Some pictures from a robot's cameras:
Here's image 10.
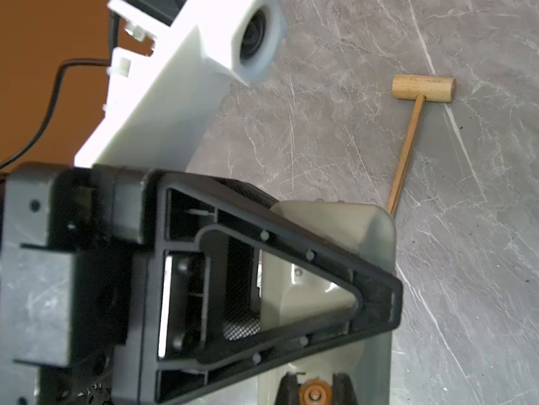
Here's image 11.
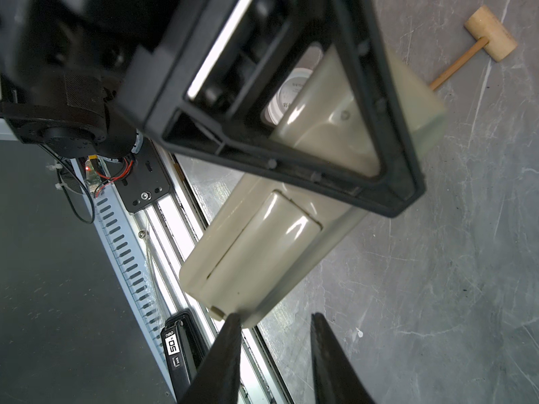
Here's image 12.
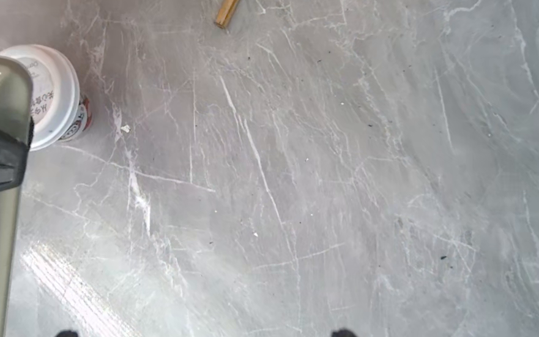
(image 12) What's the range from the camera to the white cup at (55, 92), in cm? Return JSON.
{"answer_cm": 26.0}
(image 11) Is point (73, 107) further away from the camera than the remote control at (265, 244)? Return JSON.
{"answer": true}
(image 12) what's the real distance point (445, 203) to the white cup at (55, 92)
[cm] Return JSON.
{"answer_cm": 30.2}
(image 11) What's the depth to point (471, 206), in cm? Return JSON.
{"answer_cm": 31.0}
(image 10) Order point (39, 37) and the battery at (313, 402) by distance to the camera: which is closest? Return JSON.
{"answer": "battery at (313, 402)"}
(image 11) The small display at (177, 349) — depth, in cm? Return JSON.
{"answer_cm": 28.5}
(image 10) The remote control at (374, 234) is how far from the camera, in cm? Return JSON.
{"answer_cm": 10.8}
